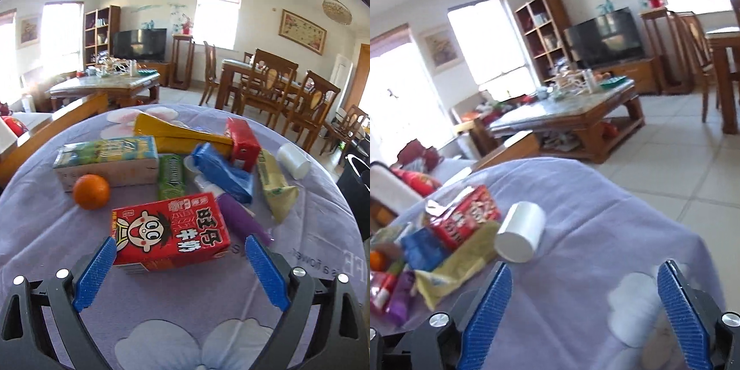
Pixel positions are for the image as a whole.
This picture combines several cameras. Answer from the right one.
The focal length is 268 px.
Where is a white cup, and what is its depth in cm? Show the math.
Location: (519, 233)
Endpoints: (501, 224), (540, 240)
Span in the image = √((540 - 501)² + (240 - 224)²) = 42 px
Physical span ≈ 4.0 cm
Distance from the camera = focal length × physical span / span in the image = 268 × 4.0 / 42 = 25.5 cm
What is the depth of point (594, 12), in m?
3.335
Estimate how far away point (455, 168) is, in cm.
213.2
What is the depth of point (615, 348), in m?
0.152
